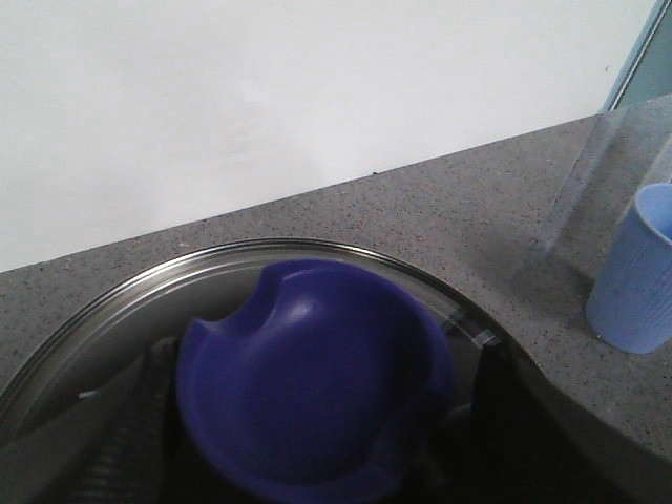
* **the light blue ribbed cup lateral side relative to the gripper:** right
* **the light blue ribbed cup ahead of fingertips along the tool axis:** 21.6 centimetres
